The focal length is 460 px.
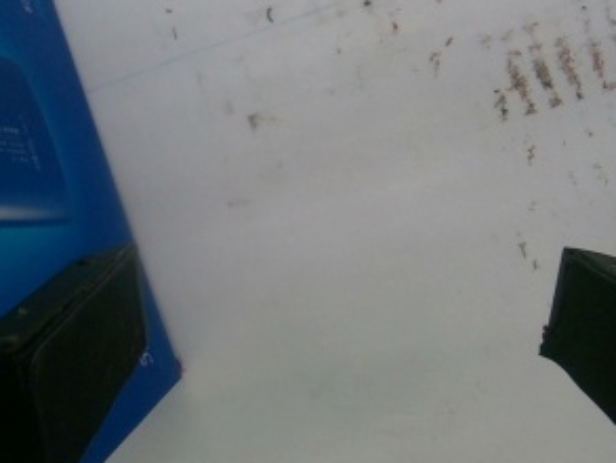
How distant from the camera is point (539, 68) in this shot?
0.212 meters

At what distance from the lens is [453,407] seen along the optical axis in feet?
0.769

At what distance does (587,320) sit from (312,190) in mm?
156

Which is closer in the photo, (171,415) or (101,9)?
(101,9)

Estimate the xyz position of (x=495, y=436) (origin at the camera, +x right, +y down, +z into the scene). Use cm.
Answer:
(9.6, 10.6, 23.4)

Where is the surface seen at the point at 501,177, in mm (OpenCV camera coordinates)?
(92, -26, 219)

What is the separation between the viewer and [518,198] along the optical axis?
0.719 ft

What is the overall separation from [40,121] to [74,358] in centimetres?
15.6

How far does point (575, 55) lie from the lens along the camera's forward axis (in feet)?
0.689

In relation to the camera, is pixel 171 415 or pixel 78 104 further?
pixel 171 415

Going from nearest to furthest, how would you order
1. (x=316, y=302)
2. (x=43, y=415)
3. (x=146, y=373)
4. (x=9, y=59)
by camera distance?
(x=43, y=415) < (x=9, y=59) < (x=146, y=373) < (x=316, y=302)

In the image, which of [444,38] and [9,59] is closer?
[9,59]

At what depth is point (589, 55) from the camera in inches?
8.24

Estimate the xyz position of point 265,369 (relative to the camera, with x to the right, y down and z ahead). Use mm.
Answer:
(-22, 73, 240)

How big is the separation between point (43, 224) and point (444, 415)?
0.208 meters

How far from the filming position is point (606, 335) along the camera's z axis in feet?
0.258

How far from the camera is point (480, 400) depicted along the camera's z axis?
0.764 ft

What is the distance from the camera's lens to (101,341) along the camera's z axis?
78 millimetres

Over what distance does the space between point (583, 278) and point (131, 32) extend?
227mm

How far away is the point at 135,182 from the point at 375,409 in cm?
17.2

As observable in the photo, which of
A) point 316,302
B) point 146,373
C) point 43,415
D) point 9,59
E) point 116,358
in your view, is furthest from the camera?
point 316,302

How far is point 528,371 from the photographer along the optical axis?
9.01 inches
